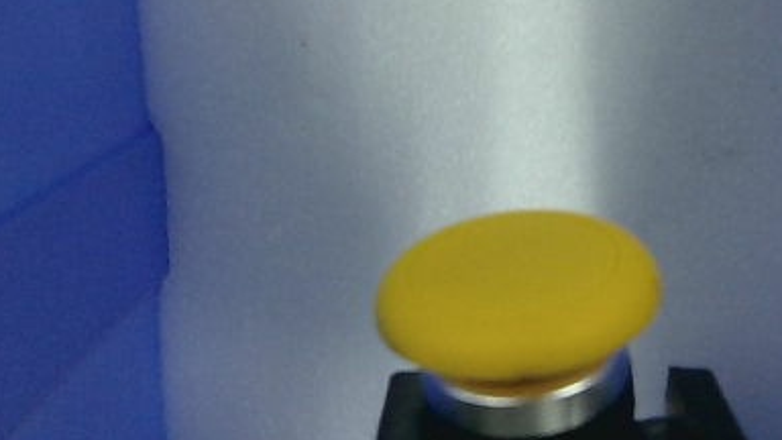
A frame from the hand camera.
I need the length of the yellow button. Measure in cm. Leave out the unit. 4
